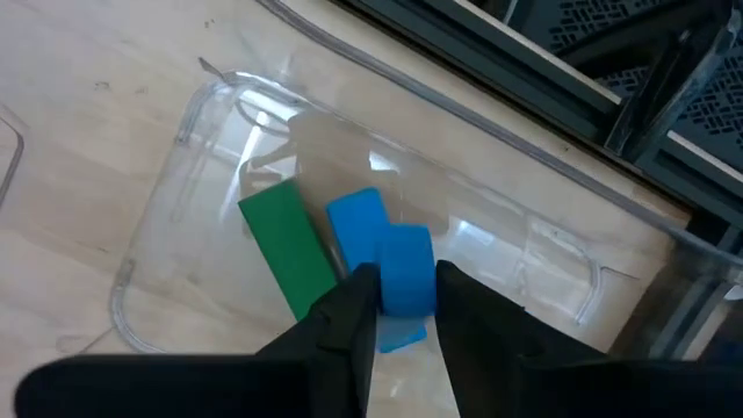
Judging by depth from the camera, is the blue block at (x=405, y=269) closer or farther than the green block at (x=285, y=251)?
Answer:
closer
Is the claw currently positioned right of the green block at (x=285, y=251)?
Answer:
yep
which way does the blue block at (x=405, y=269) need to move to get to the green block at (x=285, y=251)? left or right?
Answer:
left
